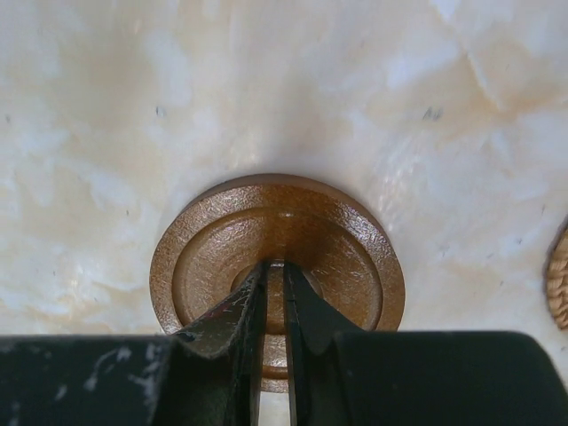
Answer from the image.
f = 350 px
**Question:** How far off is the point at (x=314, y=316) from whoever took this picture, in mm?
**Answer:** 83 millimetres

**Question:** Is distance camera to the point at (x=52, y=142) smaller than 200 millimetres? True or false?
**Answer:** True

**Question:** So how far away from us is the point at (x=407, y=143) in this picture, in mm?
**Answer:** 129 millimetres

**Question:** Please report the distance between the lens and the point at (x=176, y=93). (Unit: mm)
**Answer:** 128 millimetres

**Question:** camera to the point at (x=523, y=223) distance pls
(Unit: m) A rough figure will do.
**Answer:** 0.14 metres

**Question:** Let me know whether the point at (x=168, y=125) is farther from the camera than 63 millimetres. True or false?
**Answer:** True

